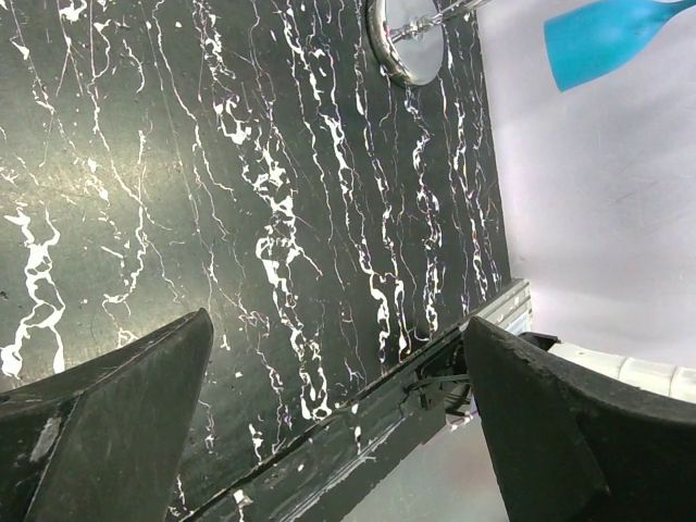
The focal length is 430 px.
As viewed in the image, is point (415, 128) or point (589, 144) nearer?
point (415, 128)

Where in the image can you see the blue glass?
(609, 39)

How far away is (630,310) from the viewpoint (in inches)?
28.90

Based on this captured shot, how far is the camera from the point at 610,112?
666mm

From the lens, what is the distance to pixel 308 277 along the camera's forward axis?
1.524 ft

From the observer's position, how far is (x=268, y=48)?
426mm

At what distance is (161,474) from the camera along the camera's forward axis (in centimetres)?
10.9

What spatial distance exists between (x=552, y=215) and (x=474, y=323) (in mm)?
730

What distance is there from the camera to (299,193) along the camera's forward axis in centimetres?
45.5

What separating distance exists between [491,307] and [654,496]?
2.401ft

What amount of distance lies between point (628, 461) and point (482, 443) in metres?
0.77

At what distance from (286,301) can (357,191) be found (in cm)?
16.5

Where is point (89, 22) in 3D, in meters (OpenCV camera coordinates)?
(-0.187, -0.181, 0.314)

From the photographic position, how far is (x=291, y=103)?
448 mm

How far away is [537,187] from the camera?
773 mm

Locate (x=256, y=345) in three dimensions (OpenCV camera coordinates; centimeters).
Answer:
(-8.3, 8.0, 41.8)

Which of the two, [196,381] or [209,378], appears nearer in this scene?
[196,381]
